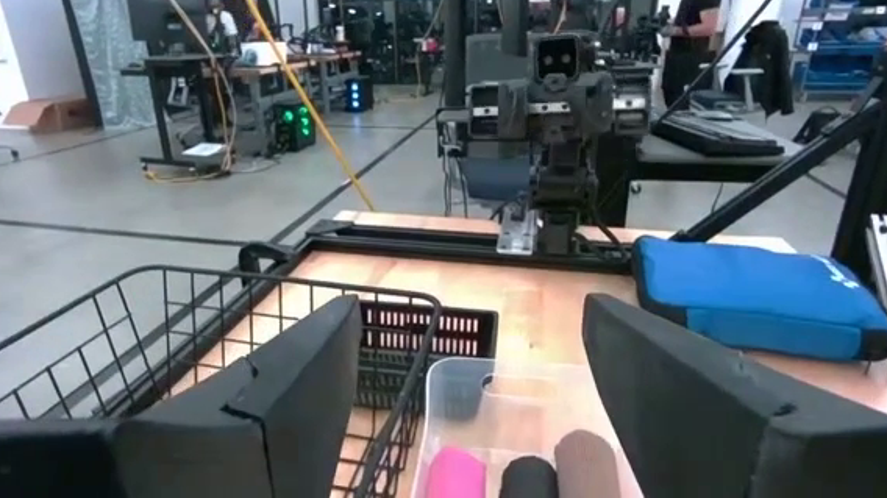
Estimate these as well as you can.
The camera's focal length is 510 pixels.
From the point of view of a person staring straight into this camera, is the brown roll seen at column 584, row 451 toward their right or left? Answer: left
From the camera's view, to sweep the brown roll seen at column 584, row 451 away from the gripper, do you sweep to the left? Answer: no
